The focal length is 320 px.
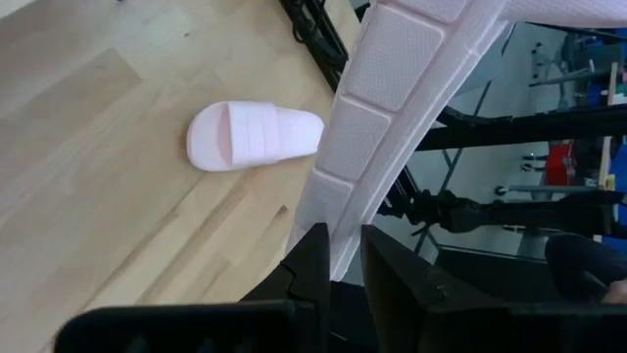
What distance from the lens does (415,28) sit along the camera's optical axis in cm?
9.2

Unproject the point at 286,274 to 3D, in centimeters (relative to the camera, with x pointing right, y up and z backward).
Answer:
(-0.6, -2.1, -7.0)

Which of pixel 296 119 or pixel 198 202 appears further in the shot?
pixel 296 119

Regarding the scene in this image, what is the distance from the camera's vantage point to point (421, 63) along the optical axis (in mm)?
95

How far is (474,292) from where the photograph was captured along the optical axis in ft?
0.20

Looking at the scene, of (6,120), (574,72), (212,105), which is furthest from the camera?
(574,72)

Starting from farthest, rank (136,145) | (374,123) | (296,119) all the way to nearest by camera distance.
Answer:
1. (296,119)
2. (136,145)
3. (374,123)

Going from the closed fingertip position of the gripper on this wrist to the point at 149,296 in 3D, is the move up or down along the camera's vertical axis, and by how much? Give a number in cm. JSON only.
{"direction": "down", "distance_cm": 13.2}

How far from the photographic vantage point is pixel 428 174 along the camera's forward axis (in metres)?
2.80

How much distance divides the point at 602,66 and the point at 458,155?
419.7cm

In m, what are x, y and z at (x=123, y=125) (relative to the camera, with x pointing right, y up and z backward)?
(-0.236, 0.067, -0.387)

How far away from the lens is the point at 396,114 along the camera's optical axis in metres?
0.10

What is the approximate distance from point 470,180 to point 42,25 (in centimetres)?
372.6

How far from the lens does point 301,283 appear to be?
6.5cm

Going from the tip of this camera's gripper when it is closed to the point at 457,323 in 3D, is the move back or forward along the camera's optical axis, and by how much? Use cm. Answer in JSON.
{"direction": "back", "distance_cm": 6.3}

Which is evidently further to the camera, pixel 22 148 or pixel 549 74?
pixel 549 74

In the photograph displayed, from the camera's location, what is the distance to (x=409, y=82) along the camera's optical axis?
3.83 inches

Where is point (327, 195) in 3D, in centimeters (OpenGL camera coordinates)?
(0.4, -0.6, -11.7)

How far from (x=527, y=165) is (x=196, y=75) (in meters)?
5.52

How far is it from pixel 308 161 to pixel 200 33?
0.910 ft

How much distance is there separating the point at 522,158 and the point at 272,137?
5.48 metres

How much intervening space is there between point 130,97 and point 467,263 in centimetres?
285.6

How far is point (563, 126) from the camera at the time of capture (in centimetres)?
47.9

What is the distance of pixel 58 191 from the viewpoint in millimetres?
342

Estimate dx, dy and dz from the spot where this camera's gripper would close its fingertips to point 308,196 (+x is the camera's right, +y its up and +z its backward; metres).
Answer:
(-0.013, 0.013, -0.009)

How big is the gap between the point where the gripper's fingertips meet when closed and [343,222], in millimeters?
10
